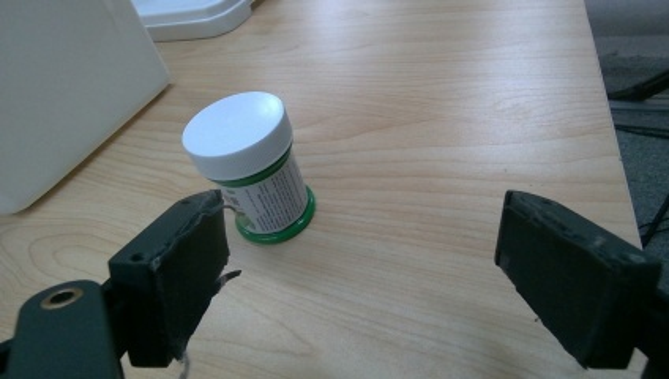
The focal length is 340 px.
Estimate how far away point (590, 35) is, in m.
0.222
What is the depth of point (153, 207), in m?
0.187
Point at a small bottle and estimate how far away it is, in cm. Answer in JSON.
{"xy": [237, 135], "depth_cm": 12.2}
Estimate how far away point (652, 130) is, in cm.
80.9
